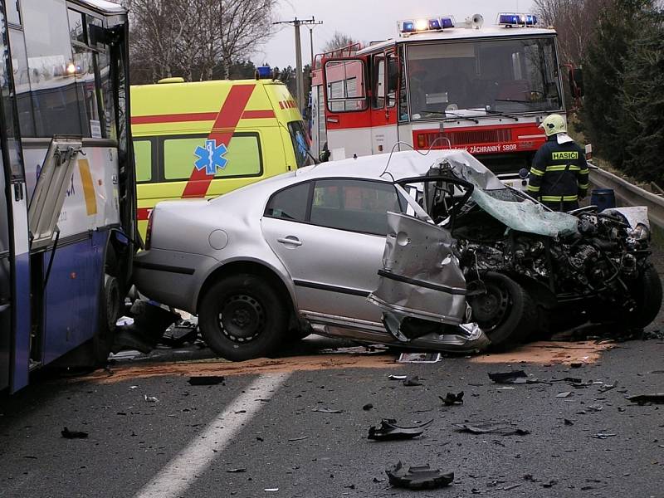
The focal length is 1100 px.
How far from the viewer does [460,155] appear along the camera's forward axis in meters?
9.55

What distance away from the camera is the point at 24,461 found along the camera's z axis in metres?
6.05

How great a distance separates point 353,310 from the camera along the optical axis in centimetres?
861

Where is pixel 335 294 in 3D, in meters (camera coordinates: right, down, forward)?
(0.03, 0.35, 8.64)

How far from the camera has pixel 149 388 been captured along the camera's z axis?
26.1 feet

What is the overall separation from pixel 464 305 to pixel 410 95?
722 centimetres

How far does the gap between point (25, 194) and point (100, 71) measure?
2740 millimetres

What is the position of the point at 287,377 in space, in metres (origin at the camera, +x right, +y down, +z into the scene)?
(-0.33, 0.94, 8.12)

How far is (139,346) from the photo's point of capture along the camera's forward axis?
9250mm

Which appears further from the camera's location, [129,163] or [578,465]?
[129,163]

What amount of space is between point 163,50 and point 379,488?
36.1 metres

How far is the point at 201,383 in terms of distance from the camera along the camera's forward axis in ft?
26.2

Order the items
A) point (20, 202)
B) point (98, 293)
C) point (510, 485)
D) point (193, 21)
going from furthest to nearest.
1. point (193, 21)
2. point (98, 293)
3. point (20, 202)
4. point (510, 485)

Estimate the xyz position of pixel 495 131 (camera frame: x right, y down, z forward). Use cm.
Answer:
(226, -162, 1520)

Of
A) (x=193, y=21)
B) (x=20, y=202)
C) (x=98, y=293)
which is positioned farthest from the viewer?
(x=193, y=21)

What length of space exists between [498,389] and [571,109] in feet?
32.1

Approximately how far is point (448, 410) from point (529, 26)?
1012 centimetres

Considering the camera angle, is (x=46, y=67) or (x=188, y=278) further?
(x=188, y=278)

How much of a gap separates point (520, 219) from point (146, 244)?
10.2ft

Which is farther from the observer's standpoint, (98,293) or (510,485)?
(98,293)

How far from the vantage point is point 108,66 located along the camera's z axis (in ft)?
29.9

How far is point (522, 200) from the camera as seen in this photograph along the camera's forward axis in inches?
385

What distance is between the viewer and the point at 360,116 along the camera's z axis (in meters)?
16.5
